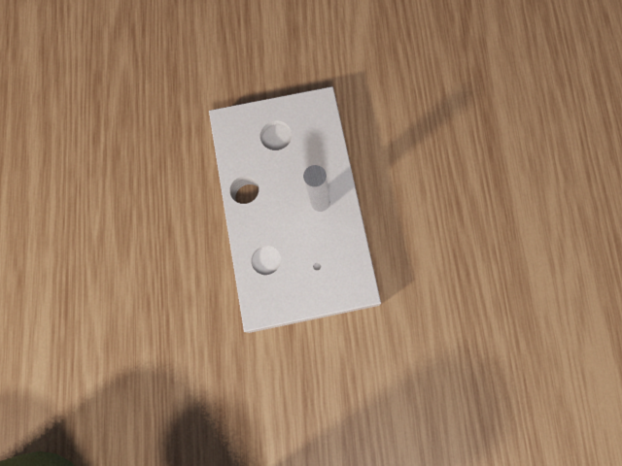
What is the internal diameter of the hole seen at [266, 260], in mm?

19

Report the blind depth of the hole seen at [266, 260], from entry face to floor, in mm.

4

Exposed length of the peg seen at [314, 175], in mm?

50

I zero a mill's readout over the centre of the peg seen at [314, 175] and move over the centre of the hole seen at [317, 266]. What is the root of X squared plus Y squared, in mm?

42

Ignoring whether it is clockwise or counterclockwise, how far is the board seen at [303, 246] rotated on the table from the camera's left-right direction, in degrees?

79

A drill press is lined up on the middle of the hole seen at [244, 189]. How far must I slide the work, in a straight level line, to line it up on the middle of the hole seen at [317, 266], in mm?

69

